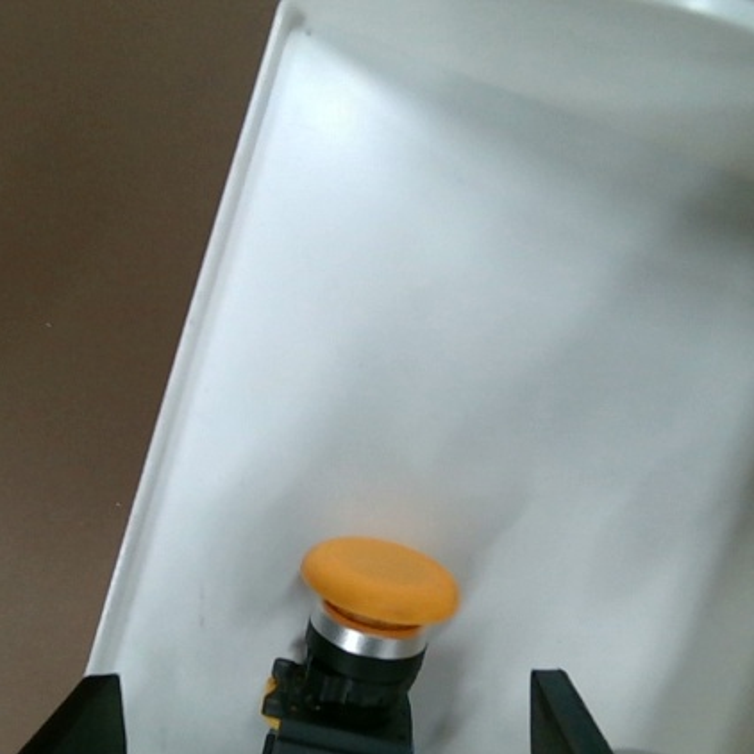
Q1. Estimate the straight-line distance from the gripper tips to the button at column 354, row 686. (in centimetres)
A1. Estimated at 1.0 centimetres.

